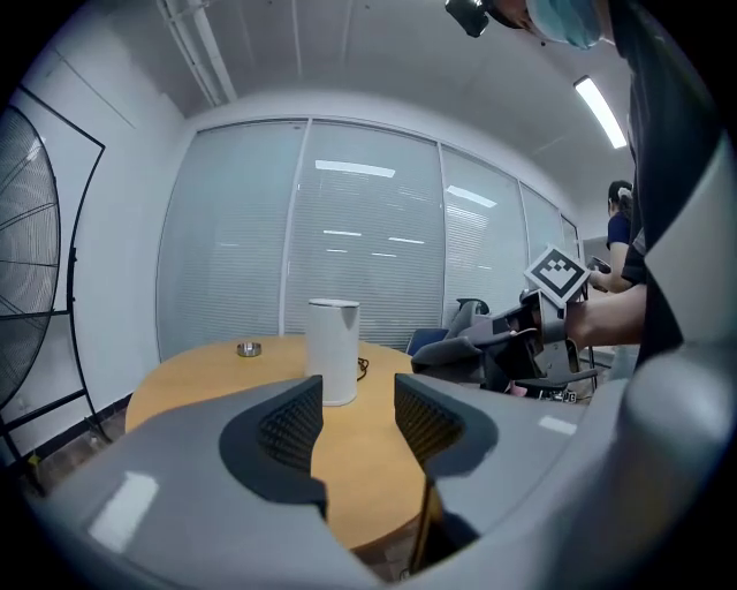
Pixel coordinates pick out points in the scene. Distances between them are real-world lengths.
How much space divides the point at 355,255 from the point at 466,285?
2.913 ft

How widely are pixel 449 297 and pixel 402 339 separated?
0.47 m

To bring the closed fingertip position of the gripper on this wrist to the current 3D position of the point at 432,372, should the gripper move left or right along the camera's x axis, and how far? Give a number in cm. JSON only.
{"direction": "right", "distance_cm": 9.1}

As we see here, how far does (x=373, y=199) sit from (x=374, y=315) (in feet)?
2.57

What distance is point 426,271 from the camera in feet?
3.87

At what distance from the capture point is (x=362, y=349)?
86.7cm

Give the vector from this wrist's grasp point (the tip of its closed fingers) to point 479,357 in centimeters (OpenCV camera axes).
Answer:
(14.8, 3.8, 10.0)

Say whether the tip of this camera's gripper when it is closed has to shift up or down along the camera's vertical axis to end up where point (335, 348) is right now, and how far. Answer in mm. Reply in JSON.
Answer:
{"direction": "down", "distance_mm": 73}

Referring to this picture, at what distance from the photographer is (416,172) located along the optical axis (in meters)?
1.17

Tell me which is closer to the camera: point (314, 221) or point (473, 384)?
point (473, 384)

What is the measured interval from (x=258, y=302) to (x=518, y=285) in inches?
87.17

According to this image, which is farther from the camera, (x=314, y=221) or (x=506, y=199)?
(x=506, y=199)

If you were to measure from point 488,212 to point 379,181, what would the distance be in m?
1.05

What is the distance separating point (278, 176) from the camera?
0.98m

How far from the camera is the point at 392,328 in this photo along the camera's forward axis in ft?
3.71

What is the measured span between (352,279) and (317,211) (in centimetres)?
50.1

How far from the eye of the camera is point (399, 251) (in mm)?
1140

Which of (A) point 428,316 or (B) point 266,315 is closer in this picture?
(B) point 266,315

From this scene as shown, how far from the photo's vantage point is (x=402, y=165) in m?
1.15

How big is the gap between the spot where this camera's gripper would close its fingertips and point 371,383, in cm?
47.2

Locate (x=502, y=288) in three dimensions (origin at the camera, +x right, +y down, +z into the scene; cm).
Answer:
(121.8, -3.6, 134.5)

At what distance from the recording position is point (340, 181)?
3.483 feet

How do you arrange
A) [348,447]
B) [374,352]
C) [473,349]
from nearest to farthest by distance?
[473,349], [348,447], [374,352]

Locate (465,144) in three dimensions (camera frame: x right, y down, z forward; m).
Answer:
(0.994, -1.510, 1.308)

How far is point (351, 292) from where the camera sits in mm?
1083

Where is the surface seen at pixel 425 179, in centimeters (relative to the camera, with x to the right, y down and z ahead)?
(45.0, -89.2, 118.6)

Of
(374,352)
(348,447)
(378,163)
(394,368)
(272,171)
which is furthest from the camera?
(378,163)
